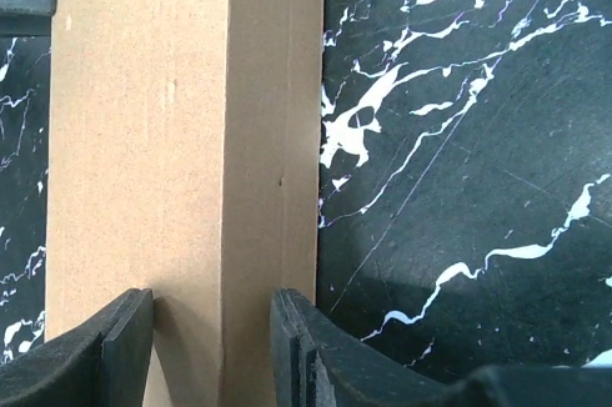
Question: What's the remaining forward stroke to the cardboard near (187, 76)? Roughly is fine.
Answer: The fingertips would draw even with the cardboard near (187, 76) after a forward move of 5 cm.

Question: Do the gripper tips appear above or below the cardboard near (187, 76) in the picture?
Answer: The gripper tips appear below the cardboard near (187, 76) in the picture.

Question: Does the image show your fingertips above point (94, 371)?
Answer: Yes.

